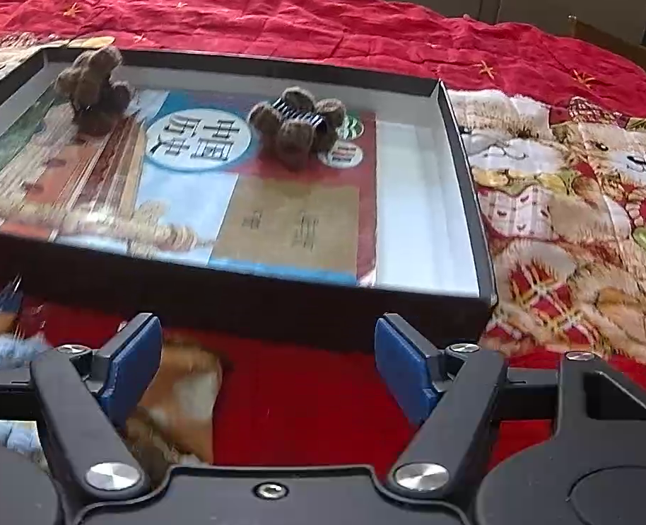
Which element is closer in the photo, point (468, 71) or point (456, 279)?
point (456, 279)

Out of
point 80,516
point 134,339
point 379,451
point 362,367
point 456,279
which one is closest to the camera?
point 80,516

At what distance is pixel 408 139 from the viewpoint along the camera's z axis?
0.36m

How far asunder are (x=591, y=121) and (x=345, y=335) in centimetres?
33.6

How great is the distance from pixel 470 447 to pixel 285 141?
0.26 metres

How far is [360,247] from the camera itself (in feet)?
0.90

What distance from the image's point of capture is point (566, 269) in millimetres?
282

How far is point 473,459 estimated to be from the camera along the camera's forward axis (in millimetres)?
67

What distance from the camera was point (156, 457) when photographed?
0.17 metres

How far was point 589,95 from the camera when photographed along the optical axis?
460 mm

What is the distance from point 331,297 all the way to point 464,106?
0.879 ft

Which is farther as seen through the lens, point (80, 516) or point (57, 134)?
point (57, 134)

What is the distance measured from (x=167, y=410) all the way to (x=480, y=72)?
420mm

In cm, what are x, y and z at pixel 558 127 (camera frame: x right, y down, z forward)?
(20.1, -10.7, 40.3)

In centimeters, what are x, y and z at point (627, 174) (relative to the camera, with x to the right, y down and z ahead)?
(24.2, -6.1, 36.2)

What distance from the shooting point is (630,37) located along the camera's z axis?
4.018ft

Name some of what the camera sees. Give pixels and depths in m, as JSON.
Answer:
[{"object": "shallow black box", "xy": [203, 291], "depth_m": 0.215}]

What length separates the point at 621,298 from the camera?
0.885 feet
